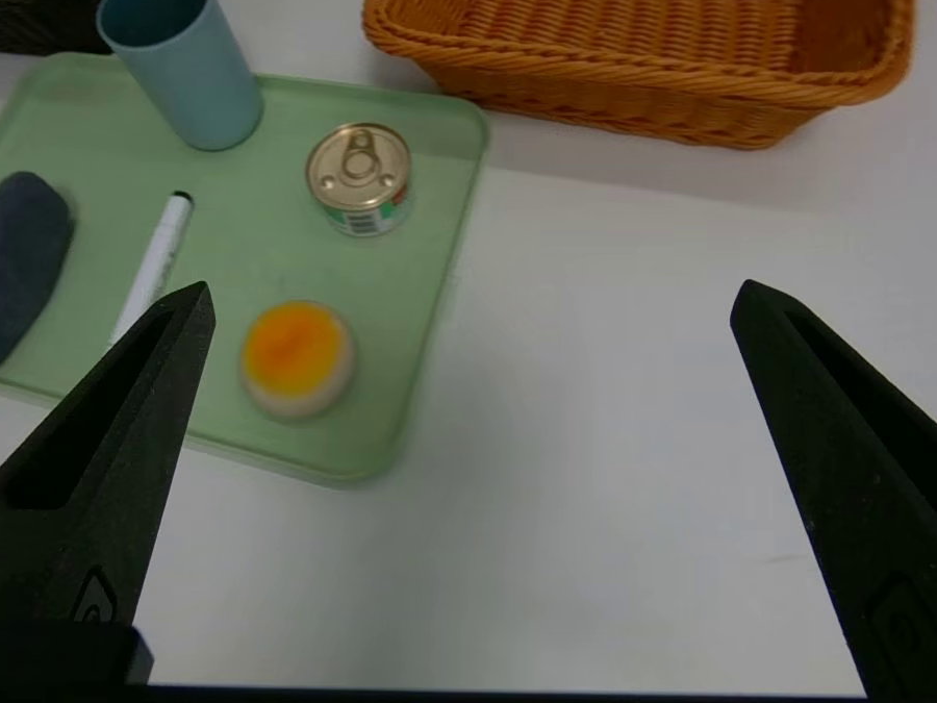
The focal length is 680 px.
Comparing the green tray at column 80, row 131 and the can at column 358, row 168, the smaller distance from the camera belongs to the can.
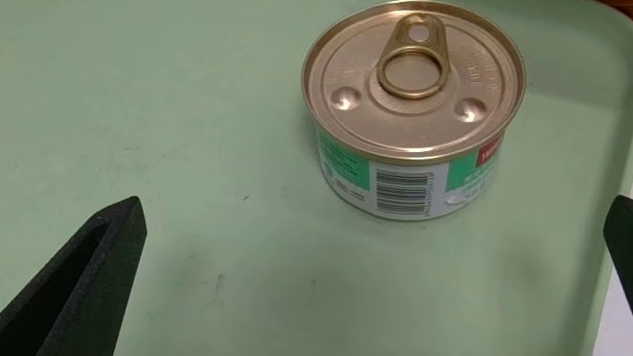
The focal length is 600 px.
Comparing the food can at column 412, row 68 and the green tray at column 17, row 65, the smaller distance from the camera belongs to the food can.
